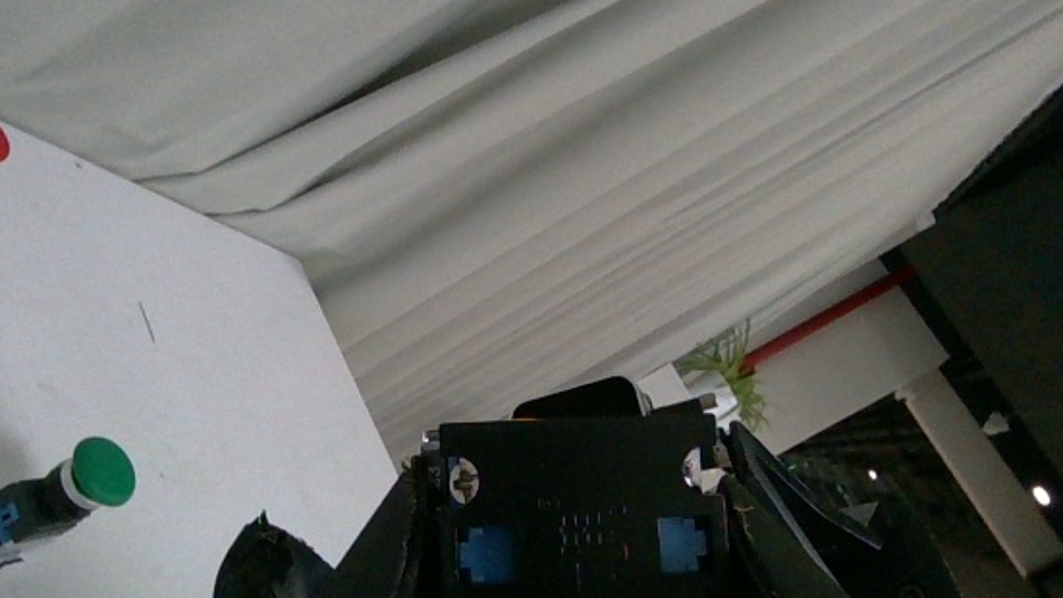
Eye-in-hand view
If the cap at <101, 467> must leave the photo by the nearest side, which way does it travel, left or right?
left
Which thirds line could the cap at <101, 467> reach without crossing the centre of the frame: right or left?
left
